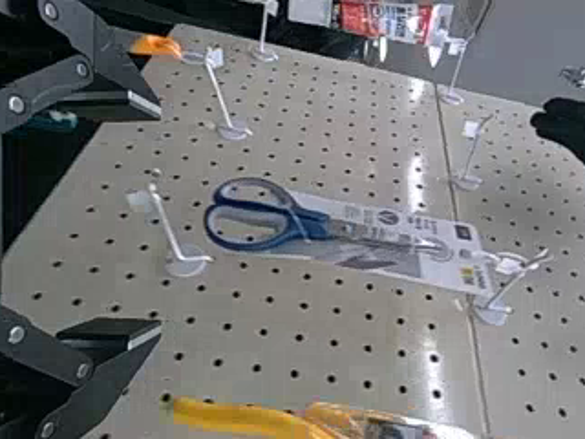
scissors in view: yes
